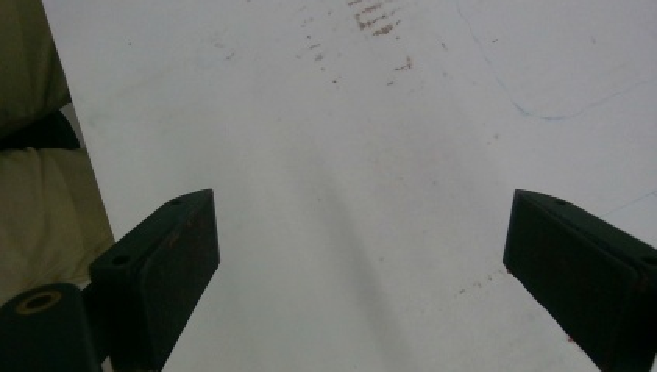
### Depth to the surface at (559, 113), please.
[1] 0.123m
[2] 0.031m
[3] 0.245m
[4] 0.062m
[3] 0.245m

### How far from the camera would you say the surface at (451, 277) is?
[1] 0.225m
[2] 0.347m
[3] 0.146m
[1] 0.225m

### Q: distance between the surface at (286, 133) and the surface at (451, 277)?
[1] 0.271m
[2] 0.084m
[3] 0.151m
[3] 0.151m

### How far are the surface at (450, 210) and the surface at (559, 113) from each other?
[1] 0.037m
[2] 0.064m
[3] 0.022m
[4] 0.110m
[4] 0.110m

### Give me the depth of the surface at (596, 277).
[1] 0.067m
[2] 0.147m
[1] 0.067m

